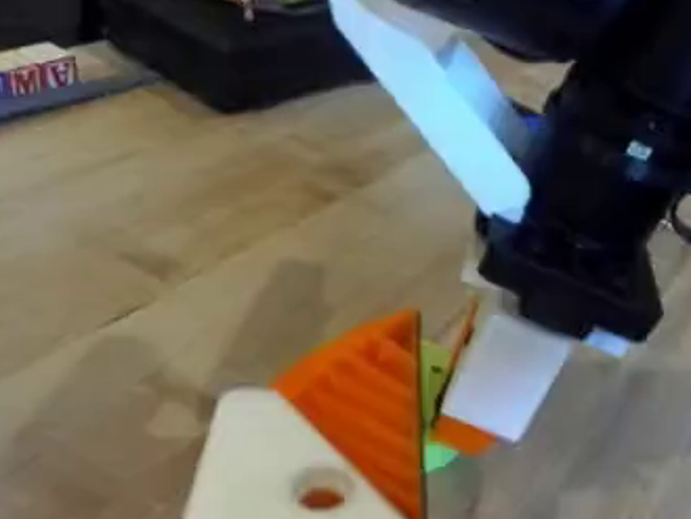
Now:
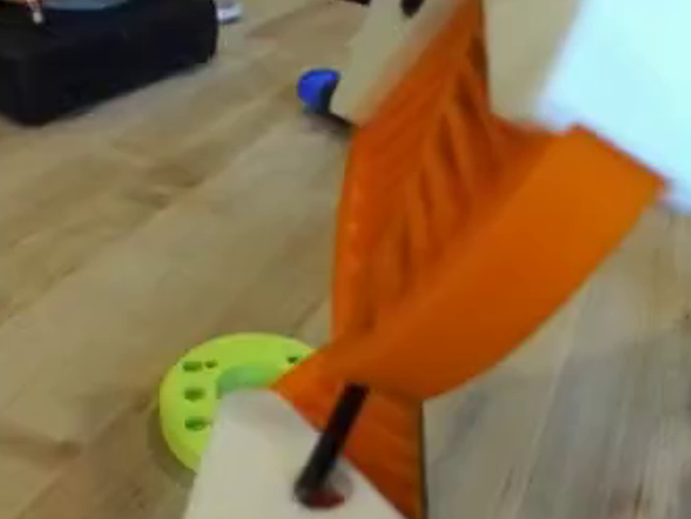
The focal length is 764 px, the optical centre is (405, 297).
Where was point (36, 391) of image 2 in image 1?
[201, 349]
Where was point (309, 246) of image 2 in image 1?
[461, 259]
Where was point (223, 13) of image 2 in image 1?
hidden
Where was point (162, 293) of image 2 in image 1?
[321, 280]
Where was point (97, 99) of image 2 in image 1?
[285, 97]
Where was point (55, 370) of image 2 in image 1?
[219, 333]
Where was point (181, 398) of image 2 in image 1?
hidden
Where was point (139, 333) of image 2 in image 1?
[296, 313]
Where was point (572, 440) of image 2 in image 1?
out of view
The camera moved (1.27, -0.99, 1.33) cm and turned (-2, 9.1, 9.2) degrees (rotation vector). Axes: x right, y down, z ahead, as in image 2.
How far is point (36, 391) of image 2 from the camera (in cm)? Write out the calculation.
In image 1: (201, 349)
Lens distortion: small
Without the rotation = (201, 349) rotated by (2, -9.1, -9.2) degrees = (75, 368)
Shift in x = 75 - 36 = 39 px
Pixels from centre = 75 - 405 = -330 px
Depth = (focal length * move right - pixels from centre * move ahead) / shift = (764 * 1.27 - (-330) * 1.33) / 39 = (970.28 - (-438.9)) / 39 = 1409.18 / 39 = 36.1 cm
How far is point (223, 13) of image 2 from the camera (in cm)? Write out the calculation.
In image 1: hidden, so can't triangulate
Depth by eye ≈ 81.7 cm
